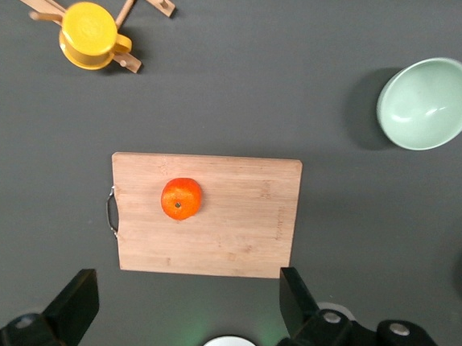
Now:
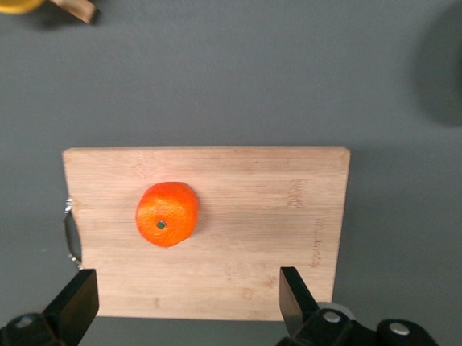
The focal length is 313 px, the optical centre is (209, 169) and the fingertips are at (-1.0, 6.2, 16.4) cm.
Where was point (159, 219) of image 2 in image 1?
[177, 201]
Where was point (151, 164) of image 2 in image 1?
[171, 165]
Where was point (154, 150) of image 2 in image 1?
[174, 156]
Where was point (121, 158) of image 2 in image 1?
[151, 160]
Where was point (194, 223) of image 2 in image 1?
[198, 206]
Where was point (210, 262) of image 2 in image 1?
[207, 234]
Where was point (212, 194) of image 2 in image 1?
[210, 187]
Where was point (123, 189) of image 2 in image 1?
[151, 181]
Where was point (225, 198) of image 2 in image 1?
[219, 190]
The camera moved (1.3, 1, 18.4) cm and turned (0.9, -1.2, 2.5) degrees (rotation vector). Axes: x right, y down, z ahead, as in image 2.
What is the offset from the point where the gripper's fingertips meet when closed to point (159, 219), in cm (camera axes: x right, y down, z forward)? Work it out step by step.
Match in image 1: (177, 201)
Lens distortion: small
With the camera's turn undone = (177, 201) rotated by (-0.9, 1.2, -2.5) degrees = (185, 207)
Shift in x = 185 - 159 = 26 px
Pixels from centre = 185 - 209 = -24 px
Depth = (focal length × move right - pixels from centre × move ahead) / shift = (313 × 1.3 - (-24) × 18.4) / 26 = (406.9 - (-441.6)) / 26 = 848.5 / 26 = 32.6 cm
Right of the camera = (x - centre x) × depth / focal length = (159 - 209) × 32.6 / 313 = -5.2 cm
Down from the camera = (y - centre y) × depth / focal length = (219 - 169) × 32.6 / 313 = 5.2 cm
From the fingertips = (right, down, depth) - fingertips = (-5.2, 5.2, 32.6) - (-1.0, 6.2, 16.4) = (-4.2, -1.0, 16.2) cm
Between the fingers? no
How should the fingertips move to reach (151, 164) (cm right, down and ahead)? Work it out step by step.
Match in image 1: (171, 165)
Lens distortion: small
With the camera's turn undone = (171, 165) rotated by (-0.9, 1.2, -2.5) degrees = (178, 171)
Shift in x = 178 - 151 = 27 px
Pixels from centre = 178 - 209 = -31 px
Depth = (focal length × move right - pixels from centre × move ahead) / shift = (313 × 1.3 - (-31) × 18.4) / 27 = (406.9 - (-570.4)) / 27 = 977.3 / 27 = 36.2 cm
Right of the camera = (x - centre x) × depth / focal length = (151 - 209) × 36.2 / 313 = -6.7 cm
Down from the camera = (y - centre y) × depth / focal length = (164 - 169) × 36.2 / 313 = -0.6 cm
From the fingertips = (right, down, depth) - fingertips = (-6.7, -0.6, 36.2) - (-1.0, 6.2, 16.4) = (-5.7, -6.8, 19.8) cm
Between the fingers? no
